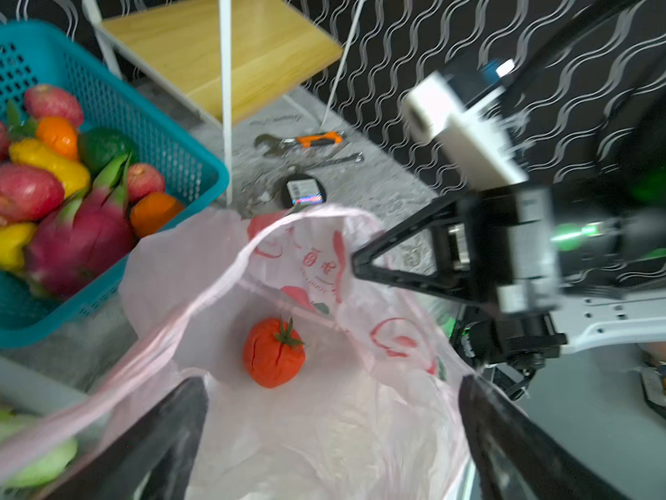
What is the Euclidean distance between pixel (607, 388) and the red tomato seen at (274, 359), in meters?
0.662

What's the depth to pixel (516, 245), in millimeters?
142

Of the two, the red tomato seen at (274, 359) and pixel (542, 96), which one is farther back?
pixel (542, 96)

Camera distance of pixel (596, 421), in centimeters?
51.2

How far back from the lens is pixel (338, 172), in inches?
22.4

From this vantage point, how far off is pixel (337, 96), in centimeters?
68.3

